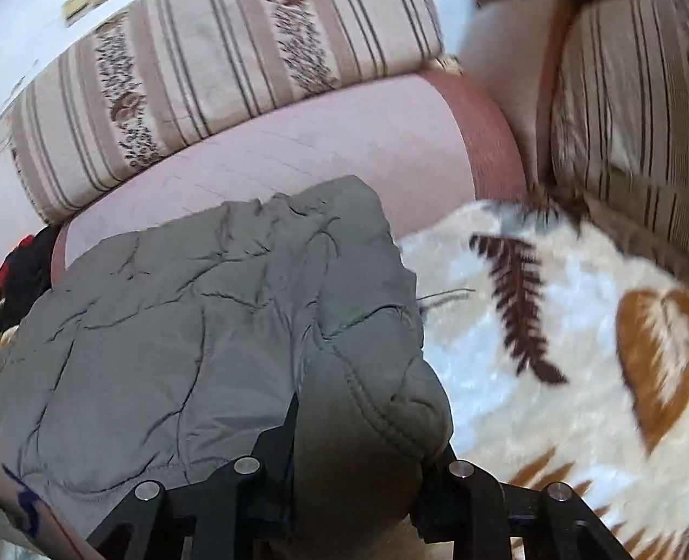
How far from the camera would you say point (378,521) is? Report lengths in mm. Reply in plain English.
Point (378,521) sits 71 mm from the camera.
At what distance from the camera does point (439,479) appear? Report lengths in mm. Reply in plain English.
The depth at point (439,479) is 72 mm.
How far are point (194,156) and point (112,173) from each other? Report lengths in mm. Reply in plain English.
The 3D distance between point (194,156) and point (112,173) comes to 148 mm.
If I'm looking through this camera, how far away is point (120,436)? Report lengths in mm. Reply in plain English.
Point (120,436) lies at roughly 132 mm from the camera.
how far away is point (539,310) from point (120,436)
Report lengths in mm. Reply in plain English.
Between point (120,436) and point (539,310), the distance is 294 mm.
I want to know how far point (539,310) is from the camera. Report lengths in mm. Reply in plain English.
Point (539,310) has a depth from the camera of 229 mm.
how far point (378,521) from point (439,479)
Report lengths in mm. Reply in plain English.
The distance separating point (378,521) and point (439,479) is roughly 20 mm.
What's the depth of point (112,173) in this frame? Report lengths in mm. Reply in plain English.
Point (112,173) lies at roughly 408 mm from the camera.
